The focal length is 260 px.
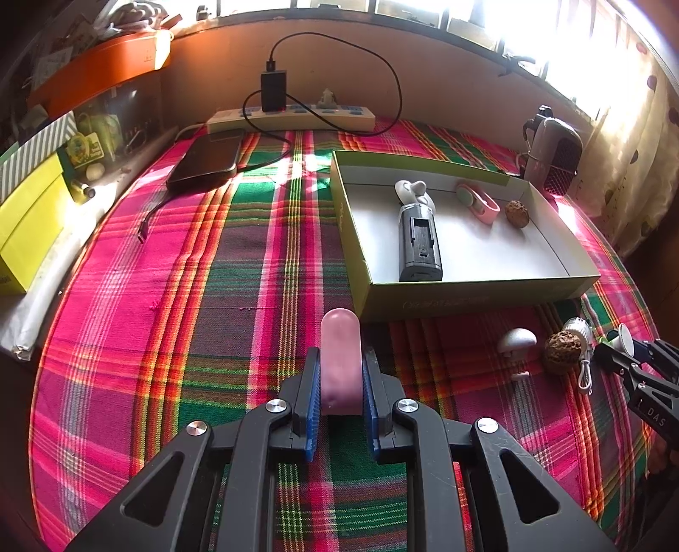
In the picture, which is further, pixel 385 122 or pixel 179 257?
pixel 385 122

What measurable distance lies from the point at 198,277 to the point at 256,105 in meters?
0.378

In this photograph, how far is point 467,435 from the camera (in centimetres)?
6.5

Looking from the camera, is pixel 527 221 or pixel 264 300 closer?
pixel 264 300

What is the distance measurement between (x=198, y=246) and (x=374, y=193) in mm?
156

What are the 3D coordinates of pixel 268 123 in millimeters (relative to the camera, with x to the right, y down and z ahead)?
(-103, -239, 316)

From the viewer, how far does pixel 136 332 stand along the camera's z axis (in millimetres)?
125

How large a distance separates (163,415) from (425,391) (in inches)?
5.40

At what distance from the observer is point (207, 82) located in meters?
0.327

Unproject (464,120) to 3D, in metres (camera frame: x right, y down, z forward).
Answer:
(0.267, -0.358, 0.426)

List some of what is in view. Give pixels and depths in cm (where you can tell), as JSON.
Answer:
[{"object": "orange tray", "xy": [102, 68]}, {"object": "walnut", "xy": [517, 213], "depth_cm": 21.3}, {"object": "dark phone", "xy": [208, 159], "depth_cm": 23.3}, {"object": "power strip", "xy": [293, 118], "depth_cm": 31.6}, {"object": "green-and-white box", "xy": [480, 295], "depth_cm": 13.7}, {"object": "pink clip", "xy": [478, 202], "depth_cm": 21.7}]

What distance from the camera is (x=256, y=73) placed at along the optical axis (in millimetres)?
337

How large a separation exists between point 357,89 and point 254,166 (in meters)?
0.306

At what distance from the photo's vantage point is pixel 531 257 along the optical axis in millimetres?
203

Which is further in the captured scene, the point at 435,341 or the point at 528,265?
the point at 528,265

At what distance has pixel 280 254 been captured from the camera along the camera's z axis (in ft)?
0.570

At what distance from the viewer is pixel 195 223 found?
0.185 metres

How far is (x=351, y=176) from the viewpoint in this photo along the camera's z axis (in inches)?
8.75
